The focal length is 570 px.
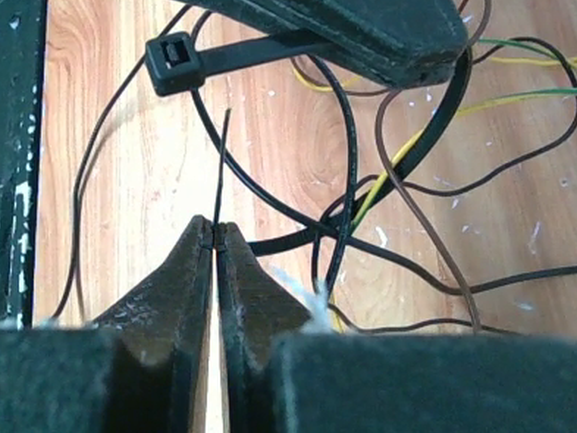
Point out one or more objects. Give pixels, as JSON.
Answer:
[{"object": "wires", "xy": [444, 193]}]

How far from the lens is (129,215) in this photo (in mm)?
286

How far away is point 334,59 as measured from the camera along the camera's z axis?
0.099 meters

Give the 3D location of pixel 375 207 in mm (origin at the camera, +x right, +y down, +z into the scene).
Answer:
(37, -4, 252)

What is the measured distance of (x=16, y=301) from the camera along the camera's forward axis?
296 mm

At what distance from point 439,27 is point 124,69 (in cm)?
25.3

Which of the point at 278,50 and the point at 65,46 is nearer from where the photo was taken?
the point at 278,50

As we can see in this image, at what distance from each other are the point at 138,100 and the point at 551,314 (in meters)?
0.216

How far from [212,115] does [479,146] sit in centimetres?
12.6

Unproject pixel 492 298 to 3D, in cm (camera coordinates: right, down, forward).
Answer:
(7.7, 3.1, 23.2)

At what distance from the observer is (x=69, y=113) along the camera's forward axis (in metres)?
0.313

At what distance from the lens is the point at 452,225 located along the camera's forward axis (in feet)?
0.795

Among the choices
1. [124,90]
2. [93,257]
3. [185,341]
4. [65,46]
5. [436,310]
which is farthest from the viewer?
[65,46]

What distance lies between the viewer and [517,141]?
0.243 metres

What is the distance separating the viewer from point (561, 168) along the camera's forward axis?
0.775 feet

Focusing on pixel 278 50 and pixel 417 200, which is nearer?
pixel 278 50

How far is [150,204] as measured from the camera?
284 mm

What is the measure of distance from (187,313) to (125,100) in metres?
0.243
